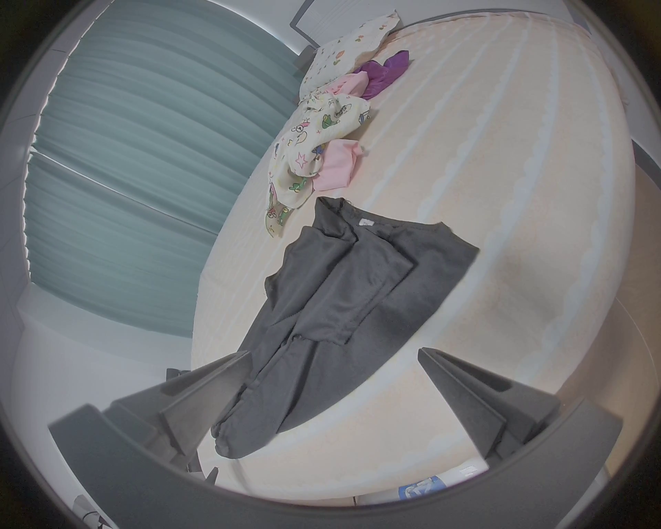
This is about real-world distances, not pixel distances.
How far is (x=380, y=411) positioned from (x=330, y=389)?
0.059 meters

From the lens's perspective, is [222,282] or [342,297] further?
[222,282]

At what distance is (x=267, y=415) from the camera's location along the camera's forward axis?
8.21 inches

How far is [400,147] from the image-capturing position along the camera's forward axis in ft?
0.704

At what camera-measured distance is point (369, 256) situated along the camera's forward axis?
0.172 metres

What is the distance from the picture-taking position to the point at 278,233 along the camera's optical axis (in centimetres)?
37.4

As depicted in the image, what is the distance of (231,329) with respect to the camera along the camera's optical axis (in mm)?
420

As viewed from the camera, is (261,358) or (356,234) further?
(261,358)

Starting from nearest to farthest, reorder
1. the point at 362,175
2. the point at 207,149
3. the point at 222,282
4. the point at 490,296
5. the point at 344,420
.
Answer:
the point at 490,296, the point at 344,420, the point at 362,175, the point at 222,282, the point at 207,149

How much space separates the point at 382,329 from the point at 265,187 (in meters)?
0.655

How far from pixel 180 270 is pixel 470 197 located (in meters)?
2.165

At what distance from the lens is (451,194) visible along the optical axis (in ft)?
0.486

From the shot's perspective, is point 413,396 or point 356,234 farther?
point 356,234

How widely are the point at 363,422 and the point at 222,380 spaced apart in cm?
14.2

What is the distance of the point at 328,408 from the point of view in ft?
0.522

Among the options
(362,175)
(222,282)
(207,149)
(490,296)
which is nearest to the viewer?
(490,296)

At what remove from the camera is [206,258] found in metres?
1.577

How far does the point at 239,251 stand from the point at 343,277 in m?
0.512

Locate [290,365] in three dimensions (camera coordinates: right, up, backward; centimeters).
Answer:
(-5.3, -13.0, -21.1)

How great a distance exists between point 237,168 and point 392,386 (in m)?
1.679

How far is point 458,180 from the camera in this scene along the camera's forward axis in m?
0.146

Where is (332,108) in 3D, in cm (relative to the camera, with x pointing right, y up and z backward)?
(0.4, 30.2, -27.7)

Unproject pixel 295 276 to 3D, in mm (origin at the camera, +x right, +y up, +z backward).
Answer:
(-52, -17, -267)
